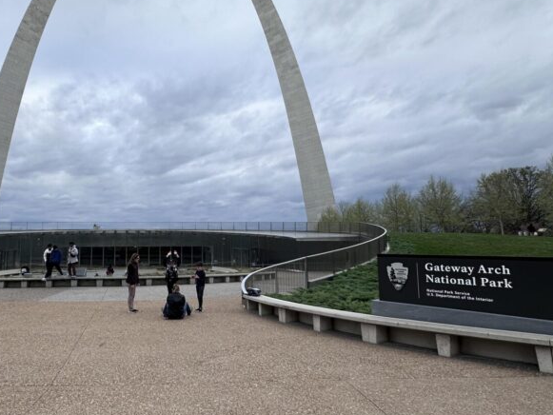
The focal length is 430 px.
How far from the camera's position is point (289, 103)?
44504 mm

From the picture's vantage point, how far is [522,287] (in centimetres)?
777

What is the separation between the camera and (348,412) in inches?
199

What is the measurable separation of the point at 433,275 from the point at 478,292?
30.5 inches

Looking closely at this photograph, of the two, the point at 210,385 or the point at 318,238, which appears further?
the point at 318,238

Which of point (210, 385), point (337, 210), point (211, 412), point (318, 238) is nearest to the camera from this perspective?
point (211, 412)

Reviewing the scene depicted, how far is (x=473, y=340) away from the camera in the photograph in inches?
311

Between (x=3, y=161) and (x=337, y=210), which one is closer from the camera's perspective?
(x=3, y=161)

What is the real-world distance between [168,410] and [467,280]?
19.0ft

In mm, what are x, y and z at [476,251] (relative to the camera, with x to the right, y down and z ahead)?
(9479, 2165, 23333)

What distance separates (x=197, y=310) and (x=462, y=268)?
23.5 feet

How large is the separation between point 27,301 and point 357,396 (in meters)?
12.3

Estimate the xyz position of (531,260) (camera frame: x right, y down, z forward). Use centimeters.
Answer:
(395, 84, 774)

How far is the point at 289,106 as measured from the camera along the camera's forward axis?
4445 cm

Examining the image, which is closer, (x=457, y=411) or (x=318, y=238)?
(x=457, y=411)

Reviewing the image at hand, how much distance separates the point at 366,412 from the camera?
16.7 feet

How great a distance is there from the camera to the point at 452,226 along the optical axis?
189 feet

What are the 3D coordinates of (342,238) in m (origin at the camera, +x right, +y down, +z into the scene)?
(3.71, 1.90, 27.56)

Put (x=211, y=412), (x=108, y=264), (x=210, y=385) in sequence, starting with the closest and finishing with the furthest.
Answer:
(x=211, y=412) < (x=210, y=385) < (x=108, y=264)

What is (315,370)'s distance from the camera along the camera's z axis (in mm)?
6697

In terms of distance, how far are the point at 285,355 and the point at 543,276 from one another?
426cm

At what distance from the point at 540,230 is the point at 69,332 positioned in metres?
44.2

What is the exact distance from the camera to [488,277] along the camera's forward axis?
8.12 meters
